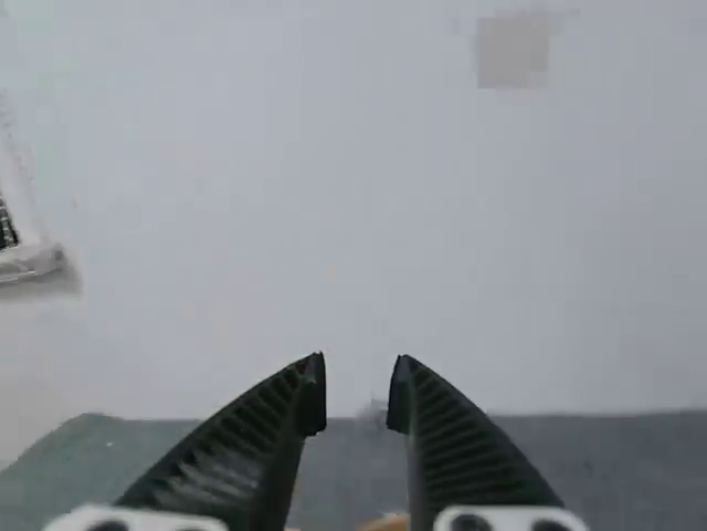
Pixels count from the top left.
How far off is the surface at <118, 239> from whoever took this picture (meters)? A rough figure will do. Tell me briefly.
In camera coordinates, the surface at <118, 239> has a depth of 0.60 meters.
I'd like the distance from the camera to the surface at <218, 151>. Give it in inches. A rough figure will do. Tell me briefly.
The range from the camera to the surface at <218, 151> is 20 inches.
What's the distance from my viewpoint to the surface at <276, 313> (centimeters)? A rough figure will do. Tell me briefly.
From where the picture was taken, the surface at <276, 313> is about 58 centimeters away.
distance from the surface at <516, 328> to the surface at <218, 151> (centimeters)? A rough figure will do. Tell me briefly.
The distance from the surface at <516, 328> to the surface at <218, 151> is 35 centimeters.
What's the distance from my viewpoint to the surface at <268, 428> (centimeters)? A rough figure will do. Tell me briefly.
From where the picture was taken, the surface at <268, 428> is about 10 centimeters away.
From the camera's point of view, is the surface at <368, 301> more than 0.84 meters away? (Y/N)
N
